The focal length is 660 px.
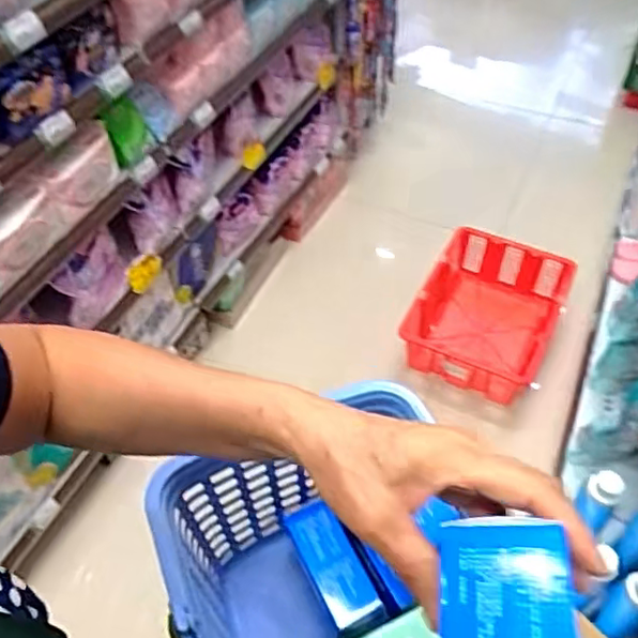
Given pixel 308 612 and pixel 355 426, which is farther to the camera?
pixel 308 612

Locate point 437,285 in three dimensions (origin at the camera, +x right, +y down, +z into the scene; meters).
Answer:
(0.327, -0.093, 1.826)

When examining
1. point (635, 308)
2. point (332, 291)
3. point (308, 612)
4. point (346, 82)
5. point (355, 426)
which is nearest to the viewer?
point (355, 426)

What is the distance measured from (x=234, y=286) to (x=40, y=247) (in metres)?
0.751

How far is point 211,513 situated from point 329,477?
0.410 meters

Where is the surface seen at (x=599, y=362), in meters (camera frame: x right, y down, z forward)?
(0.672, 0.104, 1.582)

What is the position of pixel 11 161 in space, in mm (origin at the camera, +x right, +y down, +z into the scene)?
(-463, -237, 995)

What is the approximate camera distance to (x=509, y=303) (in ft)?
6.480

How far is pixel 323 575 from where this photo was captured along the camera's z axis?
0.659 m

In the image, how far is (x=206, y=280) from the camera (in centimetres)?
177.4

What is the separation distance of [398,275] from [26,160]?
1280 millimetres

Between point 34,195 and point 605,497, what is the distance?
111.1 centimetres

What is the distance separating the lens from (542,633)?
243 mm

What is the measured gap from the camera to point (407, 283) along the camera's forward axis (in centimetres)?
209.8

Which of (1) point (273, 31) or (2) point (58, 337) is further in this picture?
(1) point (273, 31)

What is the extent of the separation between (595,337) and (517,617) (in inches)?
62.39

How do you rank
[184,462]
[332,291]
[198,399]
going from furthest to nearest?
[332,291]
[184,462]
[198,399]

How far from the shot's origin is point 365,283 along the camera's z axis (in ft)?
7.042

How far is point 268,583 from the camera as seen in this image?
757 millimetres

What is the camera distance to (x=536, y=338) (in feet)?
5.682

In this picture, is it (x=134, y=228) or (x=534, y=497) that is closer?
(x=534, y=497)

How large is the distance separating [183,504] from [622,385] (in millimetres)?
1238

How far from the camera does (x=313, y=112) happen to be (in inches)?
74.54
